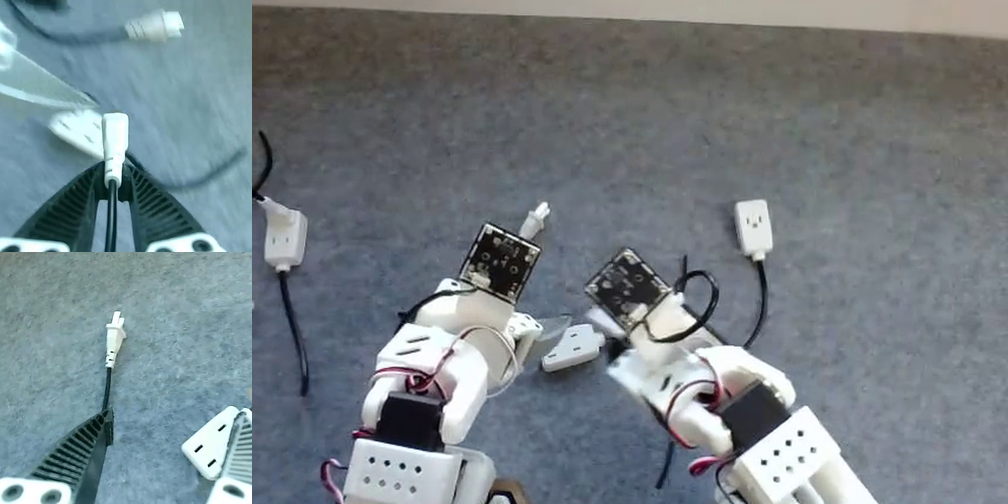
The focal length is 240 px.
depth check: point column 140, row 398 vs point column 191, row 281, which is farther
Point column 191, row 281.

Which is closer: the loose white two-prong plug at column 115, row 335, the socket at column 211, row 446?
The socket.

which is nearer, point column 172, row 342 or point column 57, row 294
Point column 172, row 342.

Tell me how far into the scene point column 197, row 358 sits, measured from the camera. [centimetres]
20.0 centimeters.

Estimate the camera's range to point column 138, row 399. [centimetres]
20.0 centimeters.

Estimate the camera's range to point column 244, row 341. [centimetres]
19.5 centimeters.

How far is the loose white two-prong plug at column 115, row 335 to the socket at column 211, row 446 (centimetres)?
12.2 centimeters.

